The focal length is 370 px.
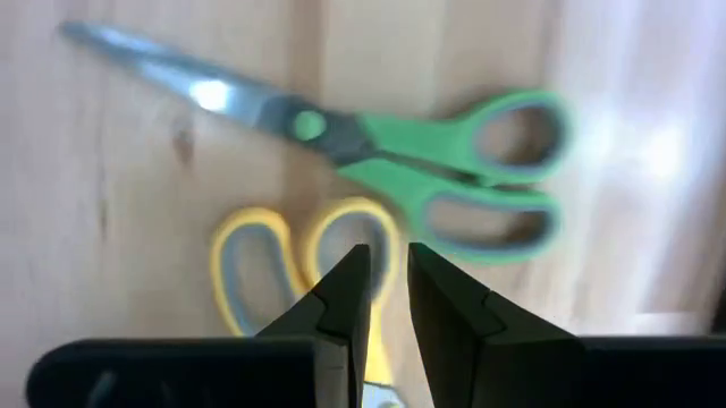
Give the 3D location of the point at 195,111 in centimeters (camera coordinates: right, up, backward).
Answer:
(-5.9, 3.2, -13.2)

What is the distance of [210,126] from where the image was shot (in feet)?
0.44

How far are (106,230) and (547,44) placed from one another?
0.616 ft

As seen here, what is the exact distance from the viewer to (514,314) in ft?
0.21

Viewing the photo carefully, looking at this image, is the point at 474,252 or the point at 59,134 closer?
the point at 59,134

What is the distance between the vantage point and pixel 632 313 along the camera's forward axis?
0.20m

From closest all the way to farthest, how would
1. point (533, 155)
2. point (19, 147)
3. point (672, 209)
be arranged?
point (19, 147)
point (533, 155)
point (672, 209)

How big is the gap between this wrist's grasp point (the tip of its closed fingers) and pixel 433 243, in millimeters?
53

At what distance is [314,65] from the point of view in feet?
0.45

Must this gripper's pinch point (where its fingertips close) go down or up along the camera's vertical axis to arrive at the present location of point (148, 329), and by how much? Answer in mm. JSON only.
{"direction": "down", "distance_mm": 33}

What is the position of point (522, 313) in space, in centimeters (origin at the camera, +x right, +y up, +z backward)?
(2.9, -2.0, -6.6)

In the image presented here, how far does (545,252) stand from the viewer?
178 mm

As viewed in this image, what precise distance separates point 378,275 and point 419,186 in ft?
0.14

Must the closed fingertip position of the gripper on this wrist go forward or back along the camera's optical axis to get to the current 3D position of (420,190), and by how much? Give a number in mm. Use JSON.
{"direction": "forward", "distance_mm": 38}

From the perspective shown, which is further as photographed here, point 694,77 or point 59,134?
point 694,77

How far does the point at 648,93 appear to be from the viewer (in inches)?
6.61

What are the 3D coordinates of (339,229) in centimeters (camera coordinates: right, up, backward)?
(-0.9, -1.2, -15.4)

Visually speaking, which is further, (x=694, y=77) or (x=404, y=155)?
(x=694, y=77)

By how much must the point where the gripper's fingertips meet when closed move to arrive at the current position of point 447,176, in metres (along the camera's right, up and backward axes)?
(0.025, 0.029, -0.042)

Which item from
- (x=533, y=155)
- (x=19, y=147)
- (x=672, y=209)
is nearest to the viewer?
(x=19, y=147)

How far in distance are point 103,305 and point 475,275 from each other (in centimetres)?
15.7

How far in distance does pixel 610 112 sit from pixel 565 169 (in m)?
0.03

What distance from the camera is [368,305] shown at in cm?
8.7

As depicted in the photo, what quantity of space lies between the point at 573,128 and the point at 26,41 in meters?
0.21

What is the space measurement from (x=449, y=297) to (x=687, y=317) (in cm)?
22.4

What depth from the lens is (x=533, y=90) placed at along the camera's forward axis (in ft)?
0.49

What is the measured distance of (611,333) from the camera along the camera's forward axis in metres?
0.20
